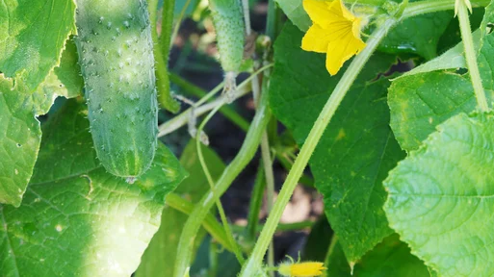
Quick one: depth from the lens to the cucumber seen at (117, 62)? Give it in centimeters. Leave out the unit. 49.1
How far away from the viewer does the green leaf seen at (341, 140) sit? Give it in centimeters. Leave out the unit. 59.5
